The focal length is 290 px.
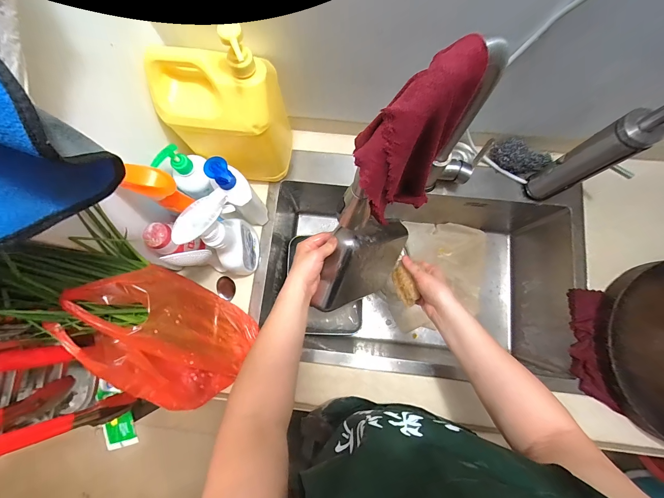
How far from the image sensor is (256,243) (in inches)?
23.64

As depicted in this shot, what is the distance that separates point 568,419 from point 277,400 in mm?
347

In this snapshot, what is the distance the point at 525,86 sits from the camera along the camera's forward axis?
671 mm

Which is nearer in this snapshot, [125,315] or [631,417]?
[125,315]

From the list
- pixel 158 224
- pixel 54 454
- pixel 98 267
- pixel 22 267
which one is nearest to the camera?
pixel 22 267

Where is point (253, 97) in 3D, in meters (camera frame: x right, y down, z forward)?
(-0.111, -0.214, 0.404)

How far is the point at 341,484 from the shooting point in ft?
0.811

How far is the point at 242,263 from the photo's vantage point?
1.717 ft

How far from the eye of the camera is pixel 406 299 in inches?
20.75

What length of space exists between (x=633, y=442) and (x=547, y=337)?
20.5 cm

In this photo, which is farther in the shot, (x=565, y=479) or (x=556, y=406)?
(x=556, y=406)

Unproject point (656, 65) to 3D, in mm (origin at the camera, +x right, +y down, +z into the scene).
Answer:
(451, -255, 399)

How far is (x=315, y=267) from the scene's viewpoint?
18.71 inches

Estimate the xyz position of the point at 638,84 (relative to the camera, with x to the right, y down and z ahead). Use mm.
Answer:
(454, -244, 426)

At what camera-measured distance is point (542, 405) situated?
0.350 metres

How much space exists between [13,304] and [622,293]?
3.106 feet

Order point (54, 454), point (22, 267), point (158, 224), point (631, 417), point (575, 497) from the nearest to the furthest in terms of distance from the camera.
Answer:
point (575, 497)
point (22, 267)
point (158, 224)
point (631, 417)
point (54, 454)

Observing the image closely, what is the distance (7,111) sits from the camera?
15.5cm

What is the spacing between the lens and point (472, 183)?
0.639 meters

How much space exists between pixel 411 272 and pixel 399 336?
12.91 inches

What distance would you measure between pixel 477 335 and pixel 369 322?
0.612 m

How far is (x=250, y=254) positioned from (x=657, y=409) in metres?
0.777

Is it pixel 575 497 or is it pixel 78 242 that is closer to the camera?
pixel 575 497
